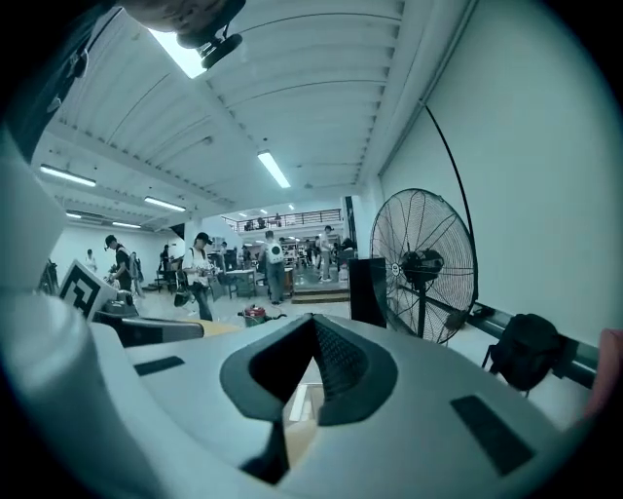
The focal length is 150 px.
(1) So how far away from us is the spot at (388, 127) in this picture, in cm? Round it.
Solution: 152cm
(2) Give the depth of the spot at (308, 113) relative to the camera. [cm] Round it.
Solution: 163cm
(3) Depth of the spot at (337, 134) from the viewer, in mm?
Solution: 2066mm
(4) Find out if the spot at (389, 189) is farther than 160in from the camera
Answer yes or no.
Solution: No
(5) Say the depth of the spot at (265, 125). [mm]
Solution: 1745mm
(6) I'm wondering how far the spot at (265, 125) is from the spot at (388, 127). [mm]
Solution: 1710mm
